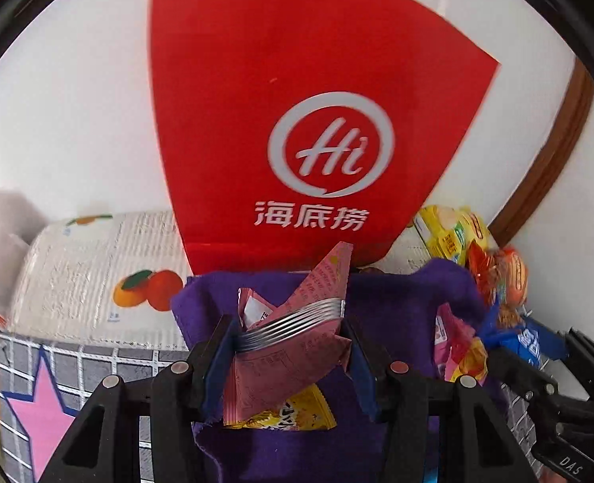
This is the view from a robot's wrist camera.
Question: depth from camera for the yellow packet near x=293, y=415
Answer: ~12.6 centimetres

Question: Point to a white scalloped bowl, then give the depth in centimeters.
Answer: can't see any white scalloped bowl

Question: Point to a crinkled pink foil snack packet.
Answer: x=293, y=332

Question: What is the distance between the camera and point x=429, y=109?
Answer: ~12.8 centimetres

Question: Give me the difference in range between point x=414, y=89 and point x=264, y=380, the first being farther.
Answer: ~2.1 centimetres

